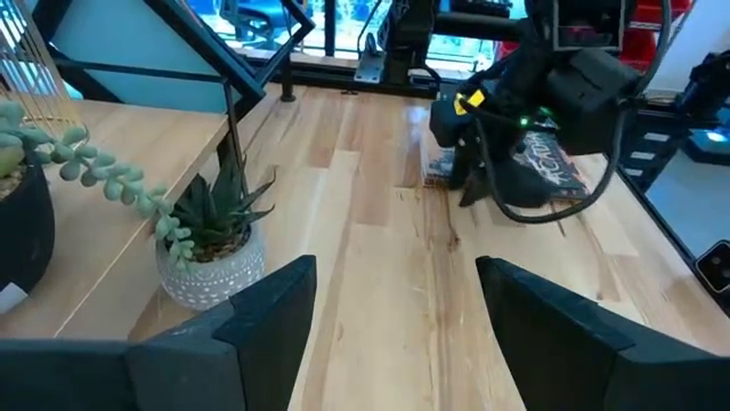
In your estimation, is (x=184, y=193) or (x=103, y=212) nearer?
(x=103, y=212)

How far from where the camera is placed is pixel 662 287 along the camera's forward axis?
1.359 feet

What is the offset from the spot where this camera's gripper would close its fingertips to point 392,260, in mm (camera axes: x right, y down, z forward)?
(17, 39, 309)

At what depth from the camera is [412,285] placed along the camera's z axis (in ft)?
1.291

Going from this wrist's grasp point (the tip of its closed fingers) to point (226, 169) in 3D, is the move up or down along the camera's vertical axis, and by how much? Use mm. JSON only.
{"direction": "up", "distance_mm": 54}

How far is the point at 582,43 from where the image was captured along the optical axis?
12.74 inches

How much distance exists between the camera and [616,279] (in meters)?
0.418

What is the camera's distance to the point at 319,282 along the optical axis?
388 millimetres

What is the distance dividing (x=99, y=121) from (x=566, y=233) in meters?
0.515

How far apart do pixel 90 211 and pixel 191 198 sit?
91 millimetres

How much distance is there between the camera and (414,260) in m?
0.421

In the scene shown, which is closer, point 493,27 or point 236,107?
point 236,107

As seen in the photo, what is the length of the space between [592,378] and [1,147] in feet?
0.692

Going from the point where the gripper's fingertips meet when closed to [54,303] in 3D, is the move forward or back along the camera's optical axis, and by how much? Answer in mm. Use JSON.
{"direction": "forward", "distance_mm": 61}

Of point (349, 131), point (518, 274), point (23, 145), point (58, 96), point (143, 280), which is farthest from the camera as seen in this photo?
point (349, 131)

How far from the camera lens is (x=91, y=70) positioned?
0.386 meters

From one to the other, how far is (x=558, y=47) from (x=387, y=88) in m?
0.463

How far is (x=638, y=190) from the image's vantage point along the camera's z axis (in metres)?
0.555

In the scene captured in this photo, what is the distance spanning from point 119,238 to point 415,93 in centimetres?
64.6

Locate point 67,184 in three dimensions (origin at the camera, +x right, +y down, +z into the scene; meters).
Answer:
(-0.192, -0.016, 0.233)

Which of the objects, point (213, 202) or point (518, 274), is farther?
point (213, 202)

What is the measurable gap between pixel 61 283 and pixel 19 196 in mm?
52

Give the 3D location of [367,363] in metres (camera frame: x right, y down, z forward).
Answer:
(-0.001, 0.137, 0.326)

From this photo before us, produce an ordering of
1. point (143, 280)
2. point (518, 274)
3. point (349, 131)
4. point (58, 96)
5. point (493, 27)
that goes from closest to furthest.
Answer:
point (518, 274) → point (58, 96) → point (143, 280) → point (349, 131) → point (493, 27)

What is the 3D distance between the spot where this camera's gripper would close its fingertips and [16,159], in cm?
16.4

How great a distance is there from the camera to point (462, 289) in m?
0.394

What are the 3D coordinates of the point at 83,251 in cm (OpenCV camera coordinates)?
(-15.1, 2.3, 19.3)
